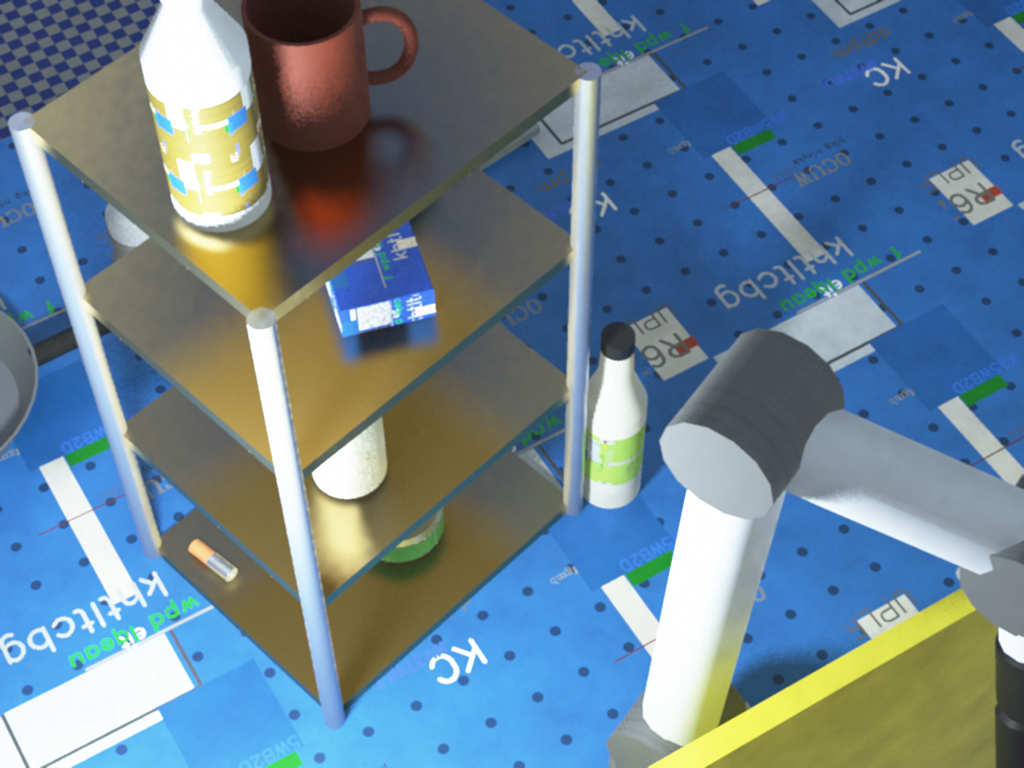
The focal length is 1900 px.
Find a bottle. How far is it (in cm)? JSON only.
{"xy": [614, 422], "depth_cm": 169.6}
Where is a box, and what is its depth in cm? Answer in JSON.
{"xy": [383, 286], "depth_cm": 143.2}
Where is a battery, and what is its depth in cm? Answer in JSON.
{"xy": [213, 560], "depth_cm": 174.8}
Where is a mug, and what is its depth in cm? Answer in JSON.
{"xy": [318, 74], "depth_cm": 124.5}
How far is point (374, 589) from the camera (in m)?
1.745
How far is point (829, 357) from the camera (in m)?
1.913
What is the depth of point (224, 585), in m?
1.748
